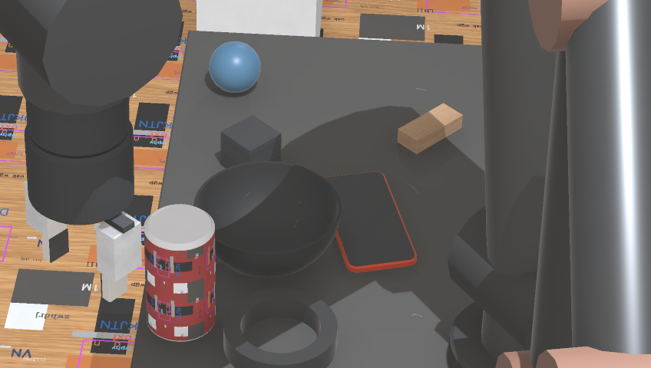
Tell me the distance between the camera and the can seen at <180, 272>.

~1.94 m

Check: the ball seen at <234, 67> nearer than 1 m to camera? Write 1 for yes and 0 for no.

0

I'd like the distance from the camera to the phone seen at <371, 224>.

~2.14 m

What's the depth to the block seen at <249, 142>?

~2.18 m

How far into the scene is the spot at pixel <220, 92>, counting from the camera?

~2.32 m

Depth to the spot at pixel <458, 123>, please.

~2.27 m

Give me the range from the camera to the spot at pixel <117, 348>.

~3.30 m

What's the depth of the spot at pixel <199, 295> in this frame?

~1.97 m

